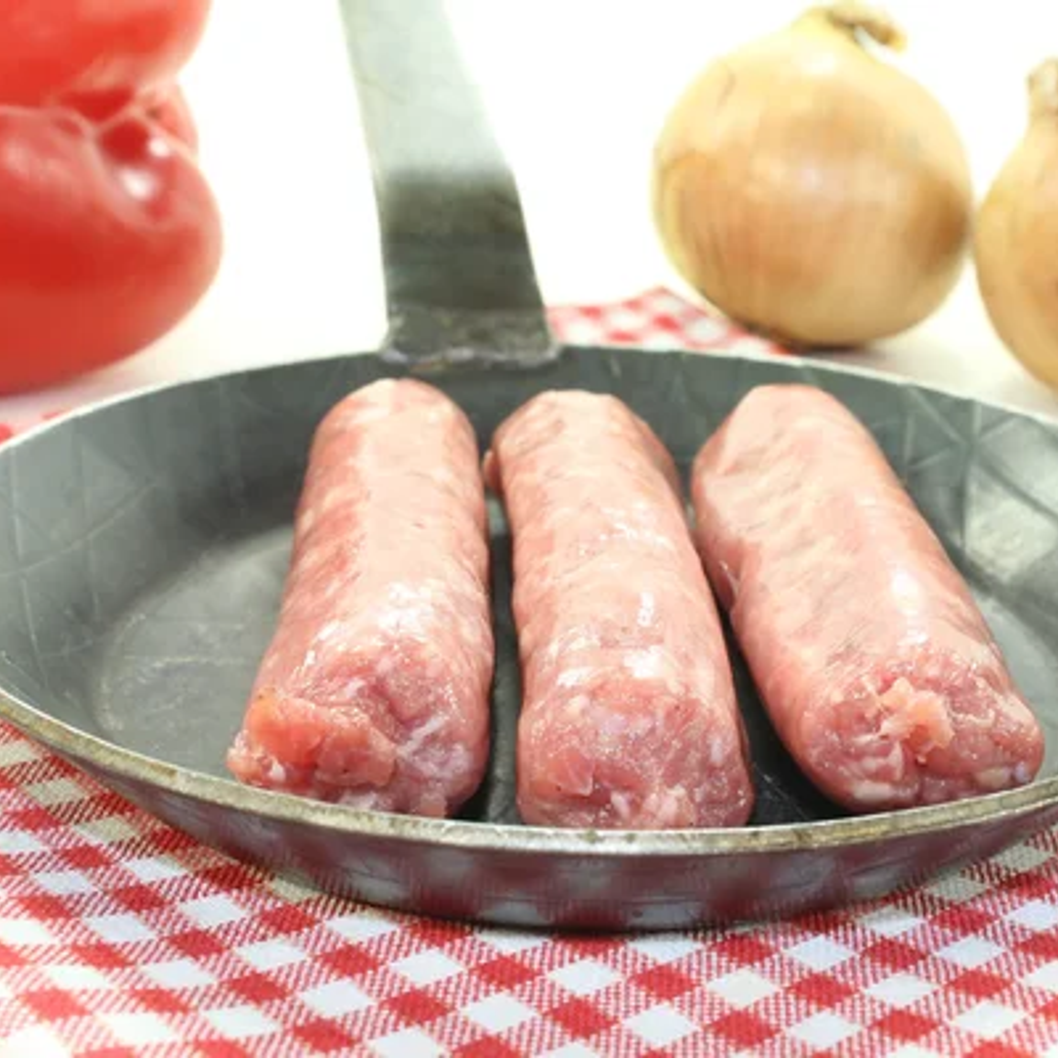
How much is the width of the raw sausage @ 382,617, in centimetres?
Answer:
3.2 centimetres
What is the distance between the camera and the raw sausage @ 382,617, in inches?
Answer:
16.3 inches
